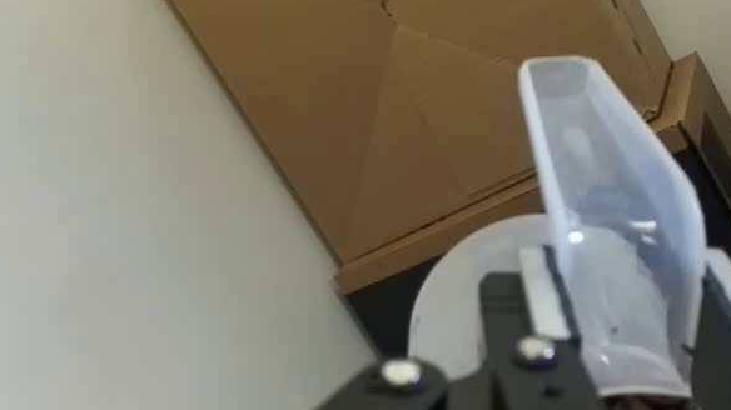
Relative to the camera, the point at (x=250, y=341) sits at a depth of 1154 millimeters.
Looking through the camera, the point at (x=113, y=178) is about 1077 millimeters away.
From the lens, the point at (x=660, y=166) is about 177 millimeters away.
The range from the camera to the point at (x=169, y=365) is 1033 millimeters.
